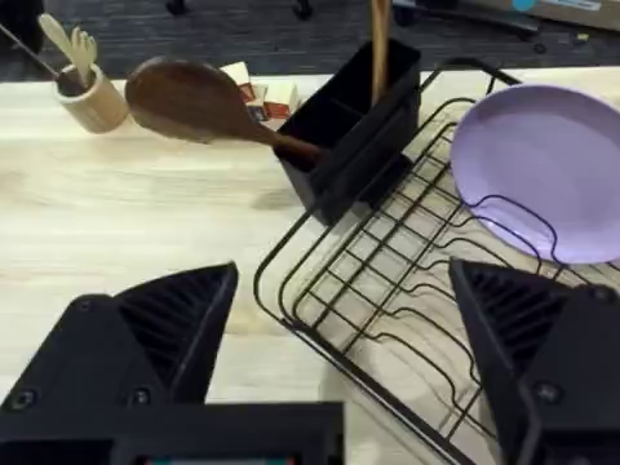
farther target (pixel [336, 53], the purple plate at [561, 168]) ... pixel [336, 53]
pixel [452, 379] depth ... 417 millimeters
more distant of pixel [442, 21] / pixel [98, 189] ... pixel [442, 21]
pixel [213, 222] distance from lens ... 516 millimeters
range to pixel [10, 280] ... 519 millimeters
